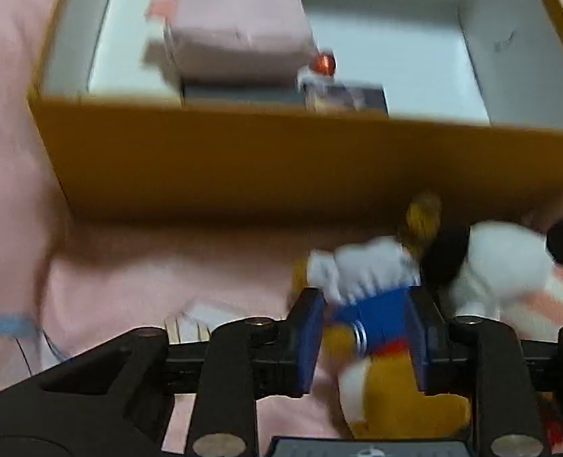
the depth at point x=335, y=209 in cm? A rough figure will do. 25 centimeters
the depth at point x=485, y=12 in cm? A rough figure will do. 35 centimeters
the depth at point x=29, y=432 in cm? A rough figure will do. 6 centimeters
the depth at point x=508, y=84 in cm? A rough figure will do. 32 centimeters
